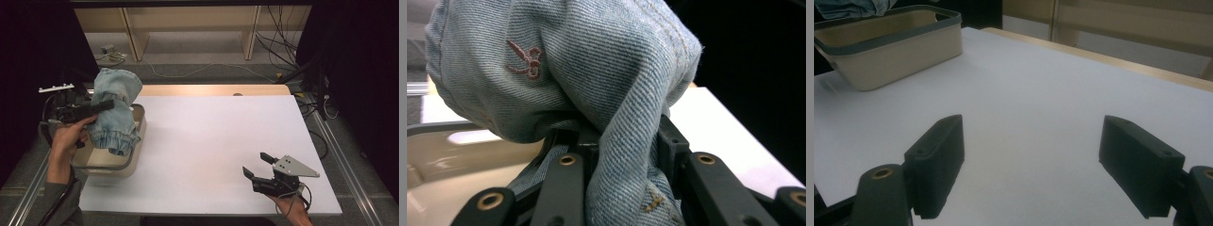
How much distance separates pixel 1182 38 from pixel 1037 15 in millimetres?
807

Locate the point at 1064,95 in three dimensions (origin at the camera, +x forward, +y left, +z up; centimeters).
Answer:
(35.4, -8.9, 3.0)

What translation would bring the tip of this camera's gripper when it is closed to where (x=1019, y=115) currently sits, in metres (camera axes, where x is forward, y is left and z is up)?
(0.203, -0.001, 0.003)

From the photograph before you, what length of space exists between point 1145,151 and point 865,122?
0.360m

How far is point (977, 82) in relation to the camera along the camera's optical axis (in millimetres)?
392

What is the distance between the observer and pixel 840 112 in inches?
12.94

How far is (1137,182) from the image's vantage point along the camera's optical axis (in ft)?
0.260

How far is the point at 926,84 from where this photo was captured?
0.389 metres

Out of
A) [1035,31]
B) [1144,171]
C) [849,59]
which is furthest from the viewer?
[1035,31]

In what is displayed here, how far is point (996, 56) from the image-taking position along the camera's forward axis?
48.2 cm

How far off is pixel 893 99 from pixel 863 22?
23.9 cm

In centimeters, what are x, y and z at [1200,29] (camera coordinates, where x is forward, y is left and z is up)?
(96.9, -89.0, 39.5)

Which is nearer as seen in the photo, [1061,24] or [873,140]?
[873,140]

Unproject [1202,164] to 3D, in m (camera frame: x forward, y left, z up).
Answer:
(0.232, -0.217, -0.059)

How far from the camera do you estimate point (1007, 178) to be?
229mm

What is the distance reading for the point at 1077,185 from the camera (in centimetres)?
21.5

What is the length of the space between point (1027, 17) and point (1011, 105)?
4.034 feet

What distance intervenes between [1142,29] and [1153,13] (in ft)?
0.263

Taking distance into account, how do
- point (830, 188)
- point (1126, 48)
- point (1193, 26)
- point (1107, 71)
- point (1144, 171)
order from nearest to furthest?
point (1144, 171) < point (830, 188) < point (1107, 71) < point (1193, 26) < point (1126, 48)

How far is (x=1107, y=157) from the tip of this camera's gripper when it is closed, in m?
0.043

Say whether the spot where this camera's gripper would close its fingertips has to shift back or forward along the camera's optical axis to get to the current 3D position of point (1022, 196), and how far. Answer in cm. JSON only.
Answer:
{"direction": "forward", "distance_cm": 9.6}

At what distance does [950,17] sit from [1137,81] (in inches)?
16.71

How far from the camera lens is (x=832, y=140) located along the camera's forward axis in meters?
0.281

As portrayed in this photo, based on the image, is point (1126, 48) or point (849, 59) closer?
point (849, 59)

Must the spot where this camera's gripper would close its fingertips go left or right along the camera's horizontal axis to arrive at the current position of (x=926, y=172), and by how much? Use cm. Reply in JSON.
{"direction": "left", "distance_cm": 3.7}

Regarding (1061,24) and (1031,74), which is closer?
(1031,74)

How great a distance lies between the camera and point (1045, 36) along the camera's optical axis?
1388mm
